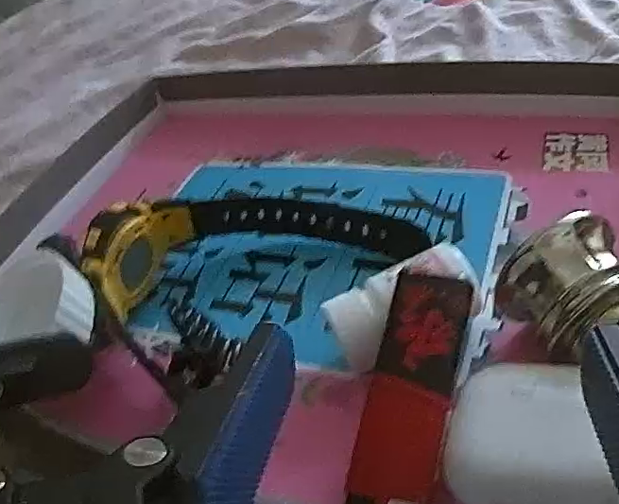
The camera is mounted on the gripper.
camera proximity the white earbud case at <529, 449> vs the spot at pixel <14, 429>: the white earbud case at <529, 449>
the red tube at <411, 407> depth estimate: 6 inches
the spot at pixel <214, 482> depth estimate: 3 inches
